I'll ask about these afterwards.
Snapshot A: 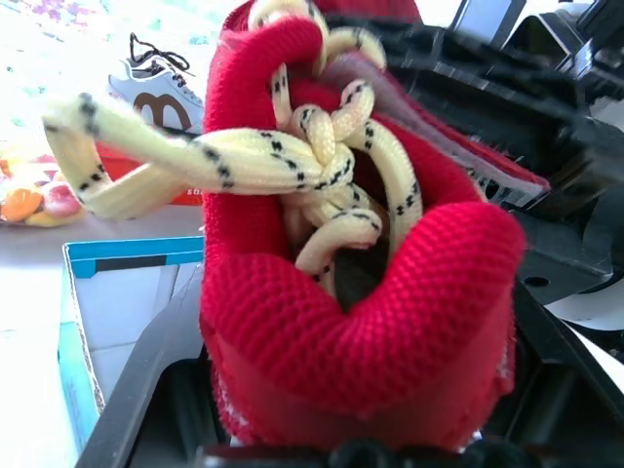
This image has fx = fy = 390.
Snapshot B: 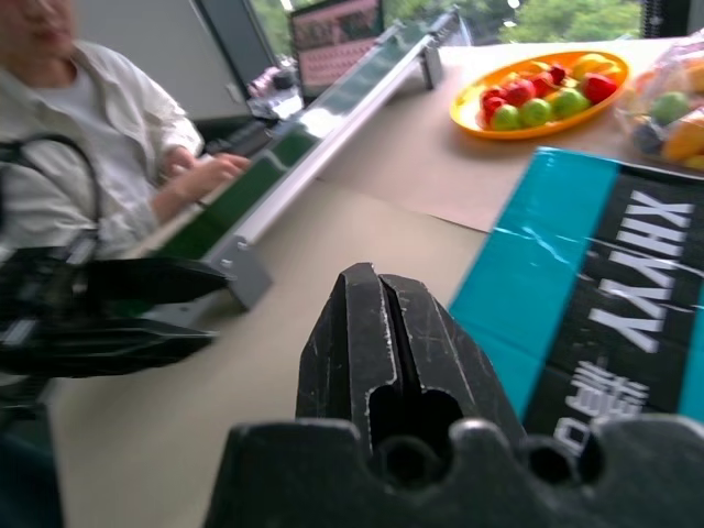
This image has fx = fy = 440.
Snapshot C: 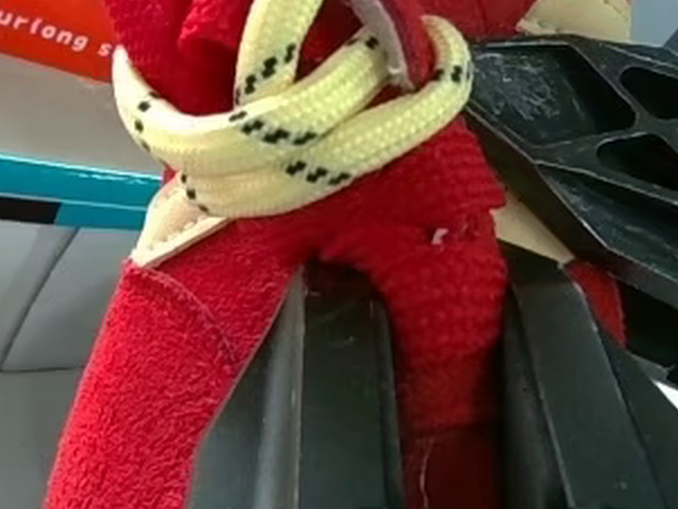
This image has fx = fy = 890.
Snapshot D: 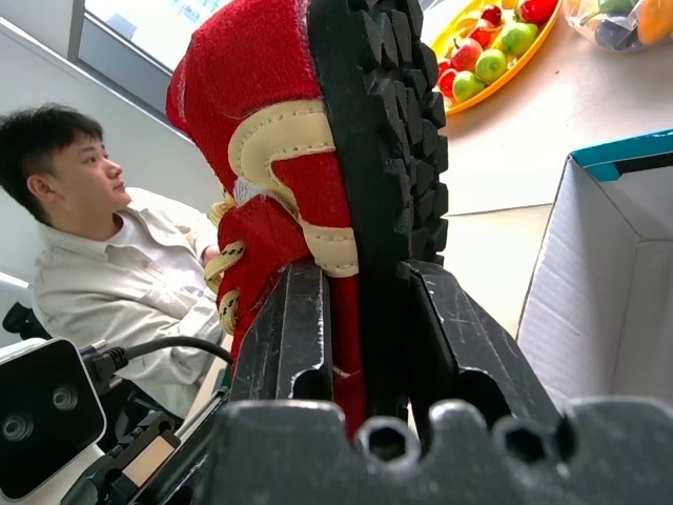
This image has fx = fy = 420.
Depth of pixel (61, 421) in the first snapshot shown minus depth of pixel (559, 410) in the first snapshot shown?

16.0 cm behind.

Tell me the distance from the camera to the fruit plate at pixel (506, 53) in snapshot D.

Depth: 40.3 cm.

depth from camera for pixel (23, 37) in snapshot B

It's 74.0 cm away.

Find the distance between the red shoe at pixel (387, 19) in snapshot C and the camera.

Depth: 7.6 cm.

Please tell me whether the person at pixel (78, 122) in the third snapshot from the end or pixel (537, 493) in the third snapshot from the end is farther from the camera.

The person at pixel (78, 122) in the third snapshot from the end, it's more distant.

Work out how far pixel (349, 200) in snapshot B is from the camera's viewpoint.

That's 46.8 cm.

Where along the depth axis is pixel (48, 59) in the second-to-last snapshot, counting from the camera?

About 48.1 cm.

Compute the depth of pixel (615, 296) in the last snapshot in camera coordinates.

Roughly 21.5 cm from the viewpoint.

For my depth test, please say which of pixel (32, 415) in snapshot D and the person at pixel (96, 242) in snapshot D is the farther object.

The person at pixel (96, 242) in snapshot D is further.

